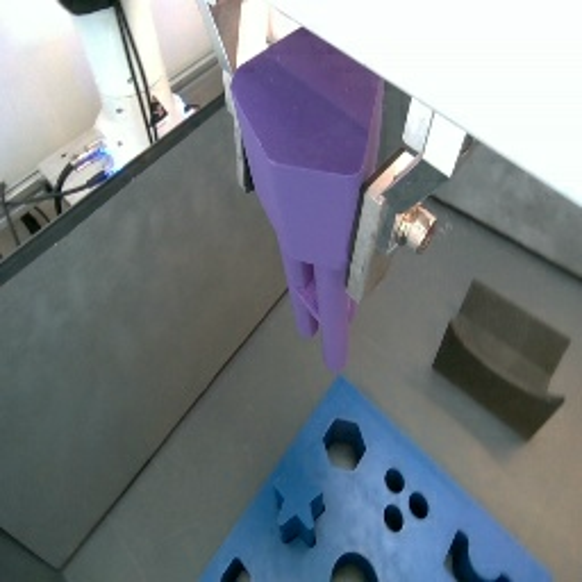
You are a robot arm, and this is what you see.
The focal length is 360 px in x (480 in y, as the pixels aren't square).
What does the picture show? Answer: A robot gripper is holding a purple pronged piece above a grey surface with a blue board full of shaped holes.
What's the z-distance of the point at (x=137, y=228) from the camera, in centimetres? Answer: 42 cm
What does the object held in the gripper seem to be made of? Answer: Purple plastic
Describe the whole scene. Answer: A gripper with metal fingers holds a purple piece with prongs pointing down. Below it is a blue board with cutouts of various shapes, and a dark block with a curved side sits nearby on a grey surface. Past a grey panel at the upper left, there is white equipment with dark cables.
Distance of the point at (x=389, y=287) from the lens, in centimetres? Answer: 52 cm
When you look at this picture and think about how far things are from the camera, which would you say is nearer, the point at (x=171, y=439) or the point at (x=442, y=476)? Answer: The point at (x=442, y=476)
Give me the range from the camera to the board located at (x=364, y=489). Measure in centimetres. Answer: 35 cm
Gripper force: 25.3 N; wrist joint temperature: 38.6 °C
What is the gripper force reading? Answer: 25.3 N
